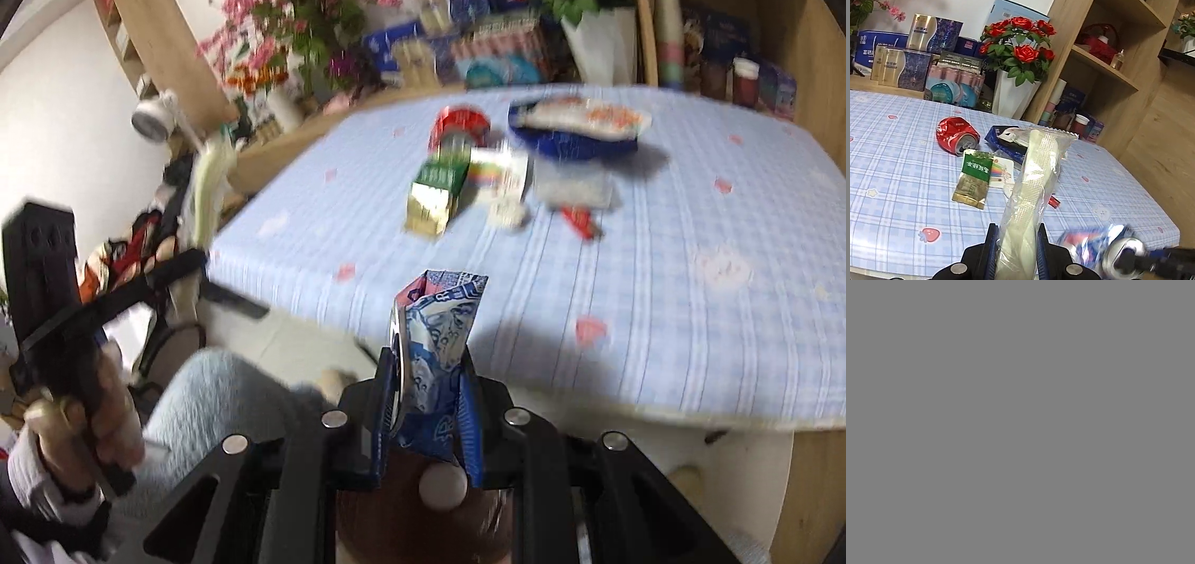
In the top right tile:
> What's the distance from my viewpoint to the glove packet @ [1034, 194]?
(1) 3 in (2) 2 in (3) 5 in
(3)
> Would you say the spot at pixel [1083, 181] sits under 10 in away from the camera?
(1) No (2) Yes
(1)
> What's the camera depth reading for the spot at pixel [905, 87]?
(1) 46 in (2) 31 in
(2)
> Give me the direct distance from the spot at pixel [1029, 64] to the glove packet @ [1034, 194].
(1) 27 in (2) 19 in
(1)
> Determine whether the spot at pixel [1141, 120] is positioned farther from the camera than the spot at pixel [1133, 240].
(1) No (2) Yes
(2)
